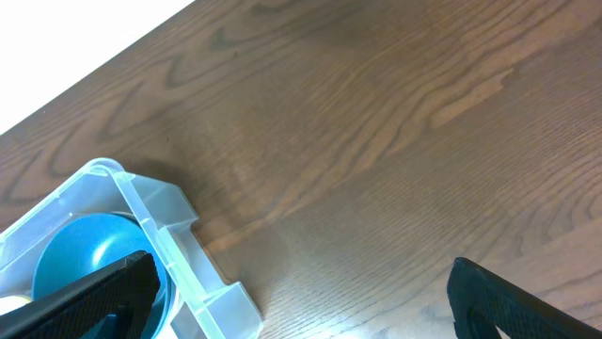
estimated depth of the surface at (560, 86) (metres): 0.362
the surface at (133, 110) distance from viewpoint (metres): 0.468
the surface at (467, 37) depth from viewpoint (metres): 0.386
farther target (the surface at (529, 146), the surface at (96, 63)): surface at (96, 63)
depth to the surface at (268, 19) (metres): 0.438
